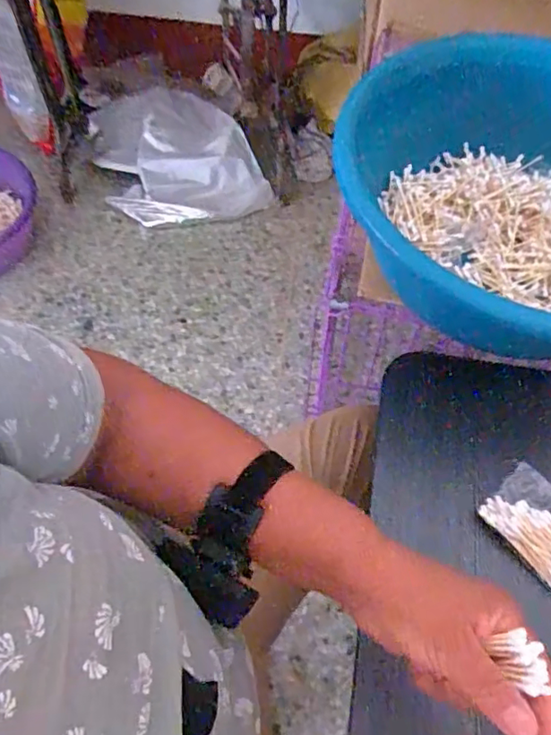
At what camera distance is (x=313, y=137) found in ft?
4.409

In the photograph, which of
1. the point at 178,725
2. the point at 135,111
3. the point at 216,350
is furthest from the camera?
the point at 135,111

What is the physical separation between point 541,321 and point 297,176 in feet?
3.355

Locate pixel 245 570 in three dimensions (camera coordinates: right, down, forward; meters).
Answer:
(-0.019, 0.134, 0.367)

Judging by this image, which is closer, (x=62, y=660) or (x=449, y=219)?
(x=62, y=660)

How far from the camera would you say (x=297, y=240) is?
1.293 meters

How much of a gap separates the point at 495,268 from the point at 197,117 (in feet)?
2.961

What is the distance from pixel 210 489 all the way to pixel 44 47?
1400 mm

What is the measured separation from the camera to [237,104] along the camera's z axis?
1.364 meters

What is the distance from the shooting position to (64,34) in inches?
53.64

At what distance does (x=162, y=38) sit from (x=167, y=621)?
140.5 centimetres

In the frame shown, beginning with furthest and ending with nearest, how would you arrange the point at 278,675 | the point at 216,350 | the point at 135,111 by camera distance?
the point at 135,111 → the point at 216,350 → the point at 278,675

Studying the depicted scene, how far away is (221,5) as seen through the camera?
1.158m

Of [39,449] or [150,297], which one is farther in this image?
[150,297]

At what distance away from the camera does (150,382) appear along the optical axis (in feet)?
1.257

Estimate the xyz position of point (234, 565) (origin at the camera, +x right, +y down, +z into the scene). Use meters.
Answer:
(-0.026, 0.128, 0.360)

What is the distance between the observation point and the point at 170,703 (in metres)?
0.264

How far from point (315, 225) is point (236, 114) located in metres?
0.345

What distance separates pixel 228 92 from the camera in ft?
4.491

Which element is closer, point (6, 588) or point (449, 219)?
point (6, 588)

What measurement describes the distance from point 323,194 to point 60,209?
596 mm

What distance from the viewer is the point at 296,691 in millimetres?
853

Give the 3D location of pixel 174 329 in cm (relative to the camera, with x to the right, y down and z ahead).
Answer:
(-20.4, -7.6, 116.9)
